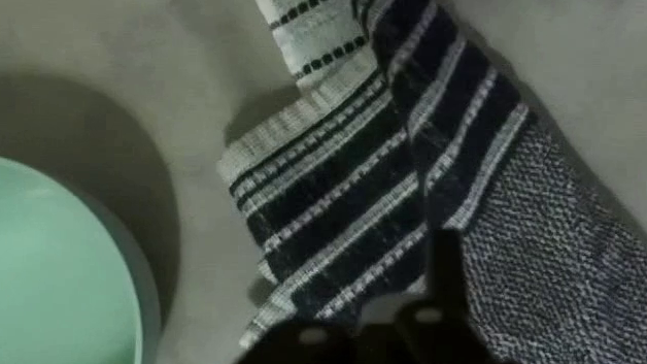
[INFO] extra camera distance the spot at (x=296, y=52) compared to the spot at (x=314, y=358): 10.7 inches
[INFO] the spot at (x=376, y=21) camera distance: 14.5 inches
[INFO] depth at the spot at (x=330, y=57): 15.0 inches
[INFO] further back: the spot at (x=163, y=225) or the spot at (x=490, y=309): the spot at (x=163, y=225)
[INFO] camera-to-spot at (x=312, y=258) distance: 14.0 inches
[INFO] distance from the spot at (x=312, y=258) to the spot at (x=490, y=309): 3.4 inches
